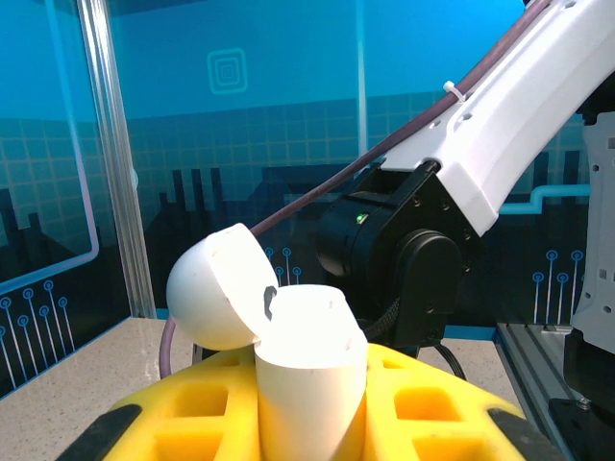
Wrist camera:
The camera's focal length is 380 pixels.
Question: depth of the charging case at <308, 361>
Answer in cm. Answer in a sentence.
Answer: The charging case at <308, 361> is at a depth of 6.1 cm.

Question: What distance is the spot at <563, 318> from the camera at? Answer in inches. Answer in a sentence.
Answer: From the viewpoint of this photo, the spot at <563, 318> is 24.9 in away.

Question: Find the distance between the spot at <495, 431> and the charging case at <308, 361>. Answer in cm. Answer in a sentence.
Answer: A straight line from the spot at <495, 431> to the charging case at <308, 361> would be 3.0 cm long.

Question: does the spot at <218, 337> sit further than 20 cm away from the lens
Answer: No

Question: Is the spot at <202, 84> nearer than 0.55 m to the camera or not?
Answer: No

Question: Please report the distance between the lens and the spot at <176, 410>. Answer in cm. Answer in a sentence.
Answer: The distance from the camera to the spot at <176, 410> is 6.5 cm.

